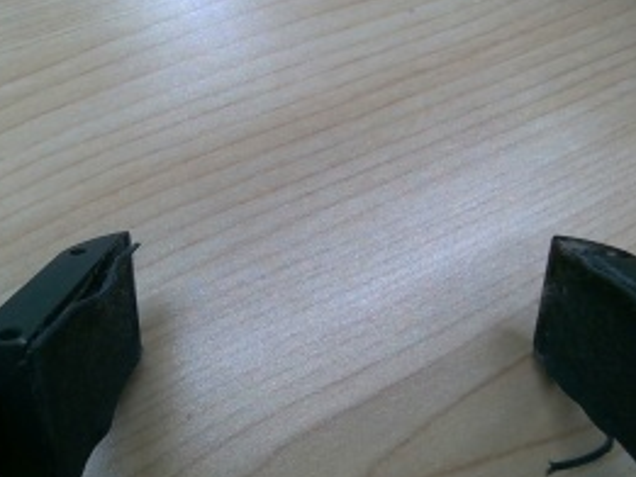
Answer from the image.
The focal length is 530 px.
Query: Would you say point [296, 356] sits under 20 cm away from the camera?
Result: yes
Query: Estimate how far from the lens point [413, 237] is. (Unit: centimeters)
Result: 11.7 cm
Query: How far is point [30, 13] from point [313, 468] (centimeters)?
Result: 14.1 cm
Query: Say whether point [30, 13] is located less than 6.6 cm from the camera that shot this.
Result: no
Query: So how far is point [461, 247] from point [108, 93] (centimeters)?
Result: 9.4 cm
